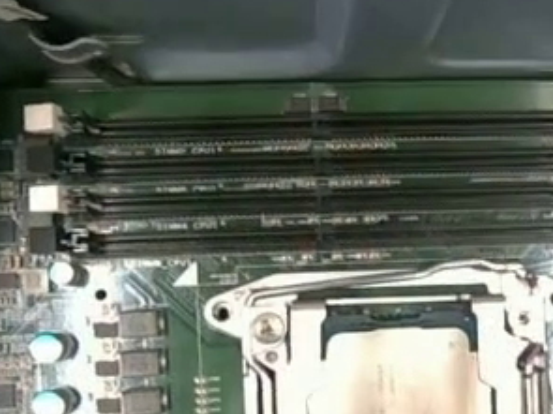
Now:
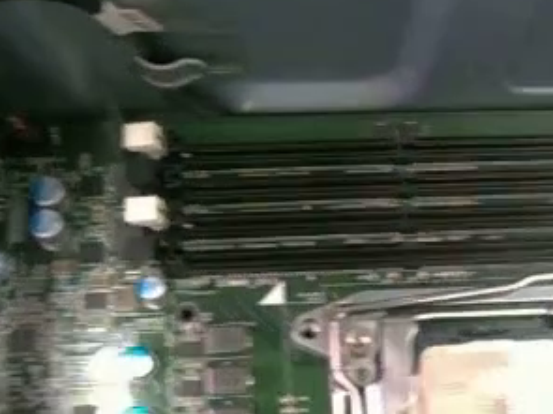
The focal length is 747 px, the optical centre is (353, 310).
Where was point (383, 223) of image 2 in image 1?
[298, 204]
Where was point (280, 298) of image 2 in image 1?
[192, 280]
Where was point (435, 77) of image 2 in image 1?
[353, 53]
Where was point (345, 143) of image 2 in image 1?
[261, 117]
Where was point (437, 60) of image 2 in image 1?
[352, 39]
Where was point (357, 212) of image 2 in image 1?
[272, 192]
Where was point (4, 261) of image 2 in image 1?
out of view
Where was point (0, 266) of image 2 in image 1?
out of view
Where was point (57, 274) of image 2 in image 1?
out of view
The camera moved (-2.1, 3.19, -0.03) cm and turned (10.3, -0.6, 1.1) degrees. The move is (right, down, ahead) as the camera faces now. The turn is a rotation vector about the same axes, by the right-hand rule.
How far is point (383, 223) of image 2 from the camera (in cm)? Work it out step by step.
Same point in image 1: (298, 204)
Lens distortion: small
With the camera's turn undone = (298, 204) rotated by (-10.3, 0.6, -1.1) degrees = (306, 340)
Disparity in y = 340 − 223 = 117 px
Pixels from centre = 340 − 310 = 30 px
Depth = (focal length × move down − pixels from centre × move ahead) / disparity = (747 × 3.19 − 30 × (-0.03)) / 117 = (2382.93 − (-0.9)) / 117 = 2383.83 / 117 = 20.4 cm
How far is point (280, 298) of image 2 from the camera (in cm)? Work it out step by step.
Same point in image 1: (192, 280)
Lens distortion: small
With the camera's turn undone = (192, 280) rotated by (-10.3, 0.6, -1.1) degrees = (199, 418)
Disparity in y = 418 − 298 = 120 px
Pixels from centre = 418 − 310 = 108 px
Depth = (focal length × move down − pixels from centre × move ahead) / disparity = (747 × 3.19 − 108 × (-0.03)) / 120 = (2382.93 − (-3.24)) / 120 = 2386.17 / 120 = 19.9 cm
